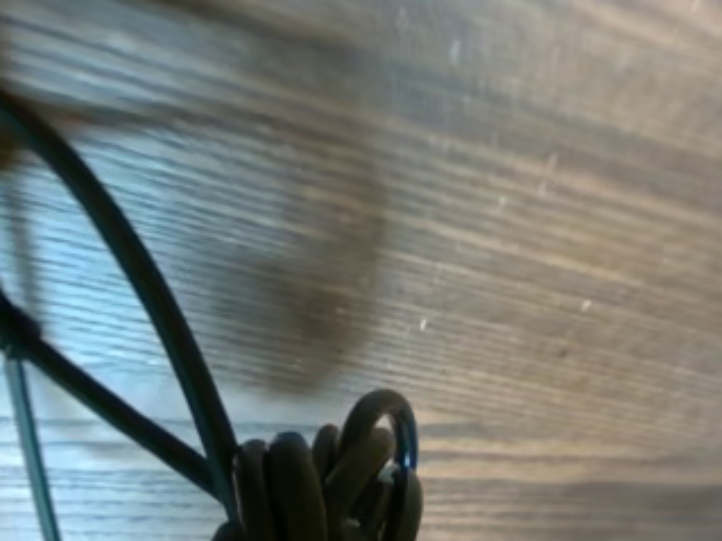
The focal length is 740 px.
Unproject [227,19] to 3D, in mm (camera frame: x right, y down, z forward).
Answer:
(-25, -47, 139)

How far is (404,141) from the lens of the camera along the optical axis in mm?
159

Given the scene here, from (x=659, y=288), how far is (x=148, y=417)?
0.137m

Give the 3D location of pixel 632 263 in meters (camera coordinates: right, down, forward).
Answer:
(0.067, -0.001, 0.190)

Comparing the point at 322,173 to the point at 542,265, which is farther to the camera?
the point at 542,265

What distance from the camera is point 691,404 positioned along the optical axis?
8.85 inches

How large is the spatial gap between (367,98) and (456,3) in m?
0.024

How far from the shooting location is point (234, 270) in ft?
0.562

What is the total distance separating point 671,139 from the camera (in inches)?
6.71

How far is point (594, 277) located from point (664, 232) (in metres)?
0.019

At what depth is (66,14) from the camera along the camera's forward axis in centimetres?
13.3

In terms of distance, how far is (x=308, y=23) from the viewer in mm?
142

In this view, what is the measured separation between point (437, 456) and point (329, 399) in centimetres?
4.3

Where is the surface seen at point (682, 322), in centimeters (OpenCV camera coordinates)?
(8.6, 1.4, 20.4)

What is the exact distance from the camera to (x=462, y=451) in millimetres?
221

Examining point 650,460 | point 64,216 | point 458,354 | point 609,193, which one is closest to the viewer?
point 64,216

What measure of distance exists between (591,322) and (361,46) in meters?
0.099

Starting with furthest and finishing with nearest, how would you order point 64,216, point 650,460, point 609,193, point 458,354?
point 650,460, point 458,354, point 609,193, point 64,216

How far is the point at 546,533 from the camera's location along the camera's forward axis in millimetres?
252

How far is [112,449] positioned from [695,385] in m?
0.169

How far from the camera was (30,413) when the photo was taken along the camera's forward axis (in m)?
0.184

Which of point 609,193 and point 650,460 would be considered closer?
point 609,193

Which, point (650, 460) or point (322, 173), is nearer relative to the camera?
point (322, 173)
